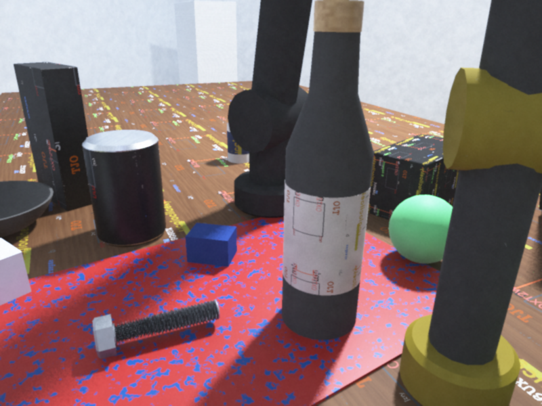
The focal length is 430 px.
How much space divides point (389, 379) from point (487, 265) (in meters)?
0.111

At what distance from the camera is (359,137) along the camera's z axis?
273 millimetres

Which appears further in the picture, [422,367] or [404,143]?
[404,143]

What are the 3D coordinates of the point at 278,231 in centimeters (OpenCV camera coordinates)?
(0.8, 3.2, 48.9)

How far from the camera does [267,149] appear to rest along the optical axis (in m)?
0.504

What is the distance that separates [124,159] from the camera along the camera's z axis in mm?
416

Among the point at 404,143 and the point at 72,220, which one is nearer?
the point at 72,220

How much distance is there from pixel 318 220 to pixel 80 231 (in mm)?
320

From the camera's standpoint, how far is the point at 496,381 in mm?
247

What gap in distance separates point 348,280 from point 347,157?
0.092 meters

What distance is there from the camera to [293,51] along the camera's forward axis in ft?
1.502

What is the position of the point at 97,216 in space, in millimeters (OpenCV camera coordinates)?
(-180, 14, 448)

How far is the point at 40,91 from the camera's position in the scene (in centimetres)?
48.7

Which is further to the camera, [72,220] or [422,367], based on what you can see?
[72,220]

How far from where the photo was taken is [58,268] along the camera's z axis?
416 millimetres

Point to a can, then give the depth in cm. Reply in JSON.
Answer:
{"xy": [125, 187], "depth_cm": 42.6}

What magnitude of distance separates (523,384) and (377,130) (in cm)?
72.5

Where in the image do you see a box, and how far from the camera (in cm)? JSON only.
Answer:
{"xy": [410, 174], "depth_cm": 48.8}

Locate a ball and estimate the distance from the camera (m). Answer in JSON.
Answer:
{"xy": [421, 228], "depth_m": 0.392}

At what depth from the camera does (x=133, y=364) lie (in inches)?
11.72
